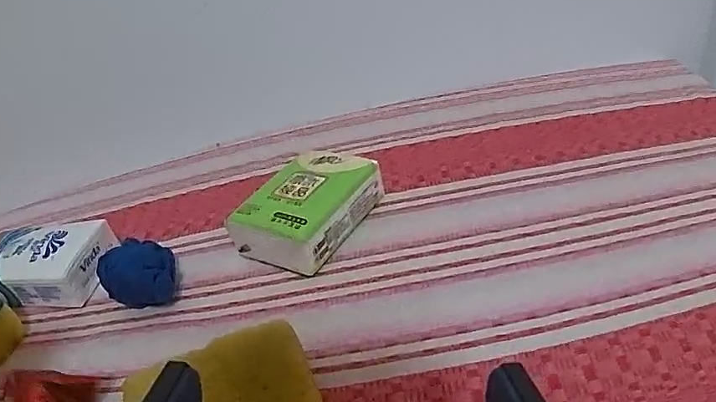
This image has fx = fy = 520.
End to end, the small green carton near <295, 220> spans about 2.9 in.
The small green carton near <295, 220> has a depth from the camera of 9.5 in.
